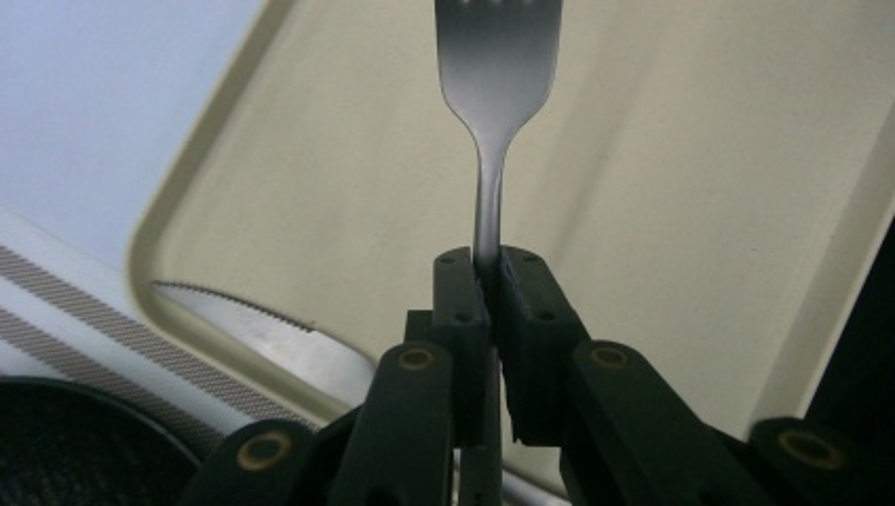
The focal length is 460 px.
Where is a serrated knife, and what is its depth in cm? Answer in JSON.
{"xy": [262, 325], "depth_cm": 19.0}
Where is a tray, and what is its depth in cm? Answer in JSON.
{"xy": [678, 211], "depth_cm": 19.2}
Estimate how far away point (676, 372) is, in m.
0.186
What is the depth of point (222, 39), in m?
0.208
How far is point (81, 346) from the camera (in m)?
0.195
